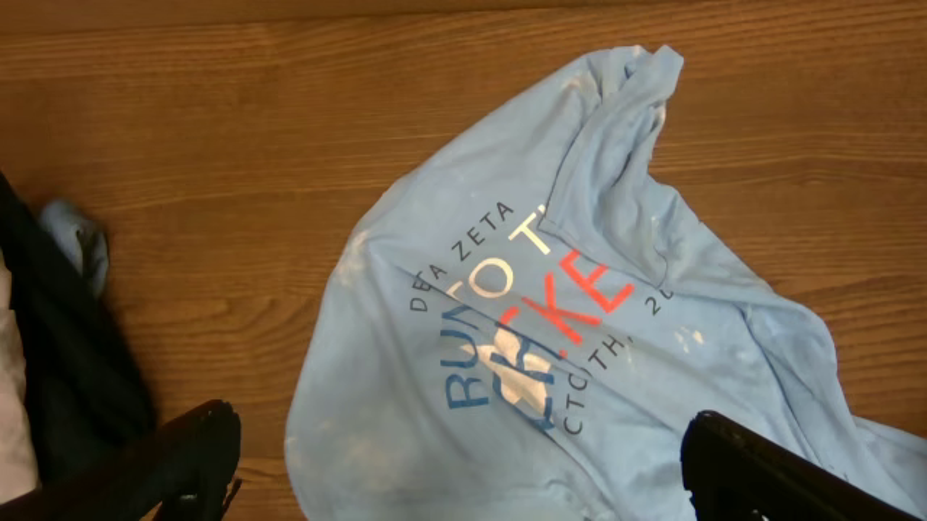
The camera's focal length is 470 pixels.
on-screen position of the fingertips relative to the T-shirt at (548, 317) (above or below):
below
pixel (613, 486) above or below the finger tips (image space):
below
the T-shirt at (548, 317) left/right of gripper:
right
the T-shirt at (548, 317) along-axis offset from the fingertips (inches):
9.6
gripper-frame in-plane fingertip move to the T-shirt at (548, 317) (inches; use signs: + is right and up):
2.6, -5.1
